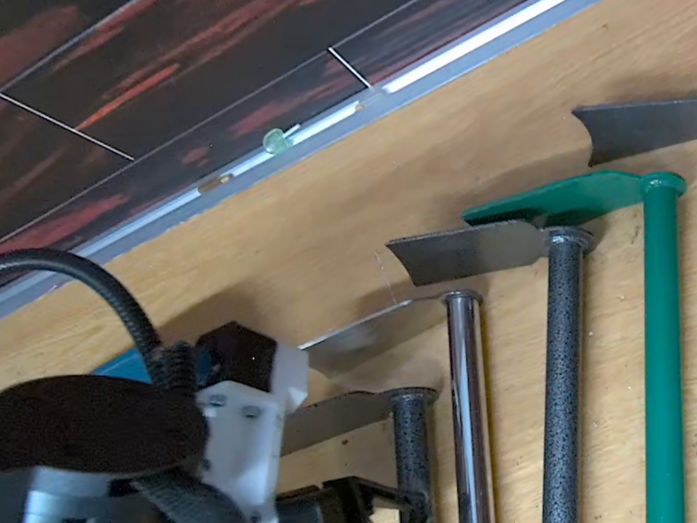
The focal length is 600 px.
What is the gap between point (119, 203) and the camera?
70.7cm

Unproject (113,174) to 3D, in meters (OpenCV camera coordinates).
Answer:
(-0.205, -0.072, 0.672)

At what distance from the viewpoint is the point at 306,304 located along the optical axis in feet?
1.70

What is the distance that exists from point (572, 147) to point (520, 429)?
193 mm

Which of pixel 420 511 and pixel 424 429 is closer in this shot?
pixel 420 511

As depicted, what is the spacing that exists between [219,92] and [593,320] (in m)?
0.38

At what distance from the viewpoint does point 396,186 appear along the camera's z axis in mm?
505

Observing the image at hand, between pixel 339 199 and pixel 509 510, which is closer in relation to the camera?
pixel 509 510

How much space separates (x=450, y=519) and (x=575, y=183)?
216 millimetres

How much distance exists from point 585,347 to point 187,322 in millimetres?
375

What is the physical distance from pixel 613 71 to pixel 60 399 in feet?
1.25

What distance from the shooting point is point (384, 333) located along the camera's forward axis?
17.41 inches

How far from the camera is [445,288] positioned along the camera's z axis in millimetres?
439

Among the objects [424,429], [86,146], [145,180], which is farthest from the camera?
[145,180]

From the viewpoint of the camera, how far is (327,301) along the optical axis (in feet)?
1.66

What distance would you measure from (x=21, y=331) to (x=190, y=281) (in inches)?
9.30

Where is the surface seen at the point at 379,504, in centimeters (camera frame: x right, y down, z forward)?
(1.7, 12.0, 31.7)

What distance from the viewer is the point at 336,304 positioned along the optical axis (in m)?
0.50

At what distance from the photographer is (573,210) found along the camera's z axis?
371mm

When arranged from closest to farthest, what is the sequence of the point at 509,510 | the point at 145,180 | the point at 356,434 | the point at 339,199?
the point at 509,510, the point at 356,434, the point at 339,199, the point at 145,180

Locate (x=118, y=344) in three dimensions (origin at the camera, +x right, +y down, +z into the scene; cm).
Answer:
(-20.0, 7.7, 65.0)

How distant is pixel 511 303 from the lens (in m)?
0.40

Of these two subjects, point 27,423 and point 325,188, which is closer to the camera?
point 27,423
